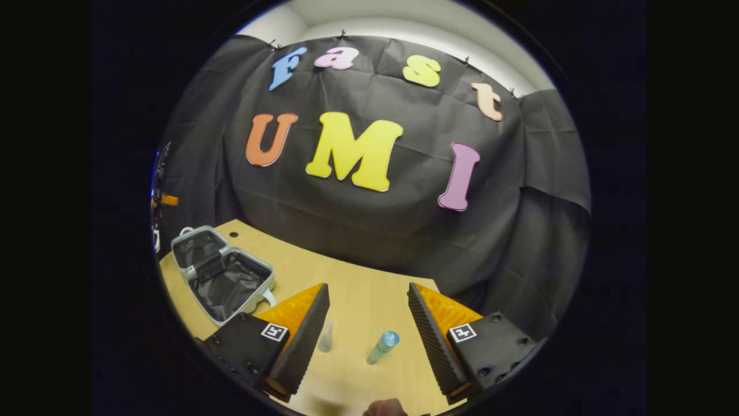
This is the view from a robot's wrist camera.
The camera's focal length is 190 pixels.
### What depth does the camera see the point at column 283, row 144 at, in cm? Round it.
69 cm

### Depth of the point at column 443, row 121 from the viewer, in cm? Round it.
62 cm

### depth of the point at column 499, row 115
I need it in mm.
603 mm

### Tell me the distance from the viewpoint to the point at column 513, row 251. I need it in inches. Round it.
27 in

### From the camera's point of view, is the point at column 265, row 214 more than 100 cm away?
nope

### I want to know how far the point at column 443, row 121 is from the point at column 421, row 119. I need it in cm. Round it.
9 cm

